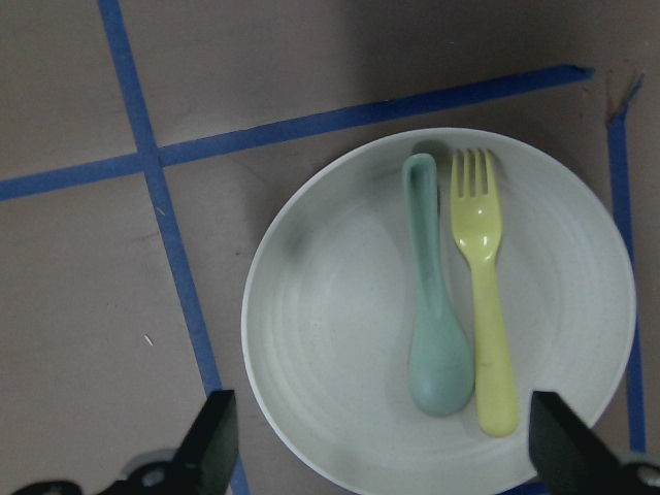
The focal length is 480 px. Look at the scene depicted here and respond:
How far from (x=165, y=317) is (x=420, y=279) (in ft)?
0.470

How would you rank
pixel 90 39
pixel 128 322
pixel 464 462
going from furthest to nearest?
pixel 464 462 > pixel 128 322 > pixel 90 39

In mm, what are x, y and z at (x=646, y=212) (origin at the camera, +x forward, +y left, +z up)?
(264, -169, 19)

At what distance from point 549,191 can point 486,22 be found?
0.301ft

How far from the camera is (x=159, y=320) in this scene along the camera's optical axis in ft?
0.890

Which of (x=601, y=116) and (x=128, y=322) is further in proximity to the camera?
(x=128, y=322)

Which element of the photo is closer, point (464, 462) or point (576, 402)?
point (576, 402)

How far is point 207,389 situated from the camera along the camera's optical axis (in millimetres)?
283

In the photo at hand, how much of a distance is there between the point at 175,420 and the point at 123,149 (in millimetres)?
159

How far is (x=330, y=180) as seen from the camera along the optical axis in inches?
9.81

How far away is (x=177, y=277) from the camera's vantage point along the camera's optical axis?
0.266 m

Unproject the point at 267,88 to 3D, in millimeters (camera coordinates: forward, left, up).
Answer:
(243, 36, 80)

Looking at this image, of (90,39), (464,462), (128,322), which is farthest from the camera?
(464,462)

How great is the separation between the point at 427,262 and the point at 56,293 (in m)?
0.204

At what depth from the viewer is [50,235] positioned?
0.257m

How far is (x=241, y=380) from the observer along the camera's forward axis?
28.3cm

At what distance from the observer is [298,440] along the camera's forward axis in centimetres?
26.8

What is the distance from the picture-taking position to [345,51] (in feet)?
0.787

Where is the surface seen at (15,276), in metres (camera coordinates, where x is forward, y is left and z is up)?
(0.263, 0.177, -0.016)

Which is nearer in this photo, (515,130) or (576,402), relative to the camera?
(515,130)

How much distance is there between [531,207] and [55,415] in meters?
0.298

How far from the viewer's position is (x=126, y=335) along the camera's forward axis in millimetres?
273

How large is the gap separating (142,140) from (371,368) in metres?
0.177
